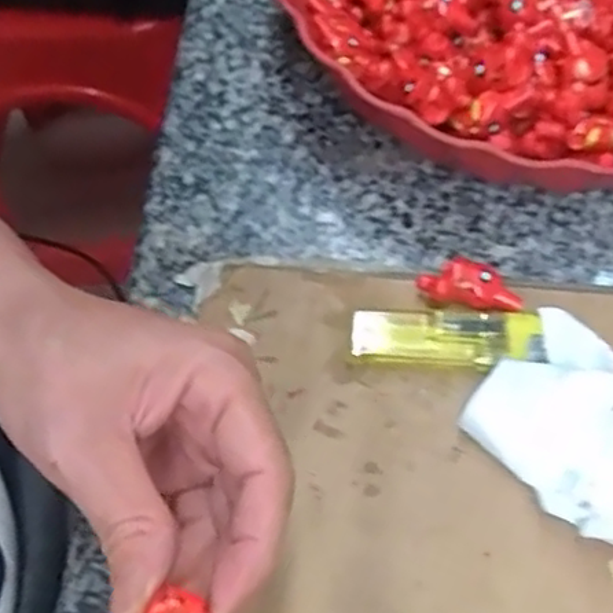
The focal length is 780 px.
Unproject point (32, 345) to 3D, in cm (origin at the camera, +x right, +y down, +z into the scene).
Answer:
(-7.8, 1.1, 22.7)

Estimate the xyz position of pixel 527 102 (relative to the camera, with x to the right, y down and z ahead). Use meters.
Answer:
(0.085, -0.079, 0.295)

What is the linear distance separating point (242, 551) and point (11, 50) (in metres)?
0.66

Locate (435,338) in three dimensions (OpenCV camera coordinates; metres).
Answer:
(0.047, 0.012, 0.284)

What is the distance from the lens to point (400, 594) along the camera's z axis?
0.26 meters

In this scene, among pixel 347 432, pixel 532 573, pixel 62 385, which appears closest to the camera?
pixel 62 385

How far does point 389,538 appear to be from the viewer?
26.4cm

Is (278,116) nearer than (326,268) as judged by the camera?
No

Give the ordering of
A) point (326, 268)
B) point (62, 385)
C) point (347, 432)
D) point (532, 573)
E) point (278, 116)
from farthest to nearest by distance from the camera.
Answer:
point (278, 116)
point (326, 268)
point (347, 432)
point (532, 573)
point (62, 385)

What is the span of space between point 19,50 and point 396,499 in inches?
24.67

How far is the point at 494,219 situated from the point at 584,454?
0.376ft

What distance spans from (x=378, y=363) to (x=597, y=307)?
0.292 feet

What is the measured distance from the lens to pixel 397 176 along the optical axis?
0.34 meters

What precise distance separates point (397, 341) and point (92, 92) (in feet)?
1.92

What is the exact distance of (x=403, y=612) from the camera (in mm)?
254

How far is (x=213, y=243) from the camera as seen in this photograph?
32.5cm

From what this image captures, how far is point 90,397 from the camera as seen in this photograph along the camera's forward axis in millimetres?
218

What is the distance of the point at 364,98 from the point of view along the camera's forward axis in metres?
0.30

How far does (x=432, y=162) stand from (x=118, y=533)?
8.01 inches

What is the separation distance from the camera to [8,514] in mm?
372

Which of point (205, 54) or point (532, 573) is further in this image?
point (205, 54)

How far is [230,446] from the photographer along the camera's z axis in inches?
8.66

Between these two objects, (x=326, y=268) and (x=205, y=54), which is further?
(x=205, y=54)
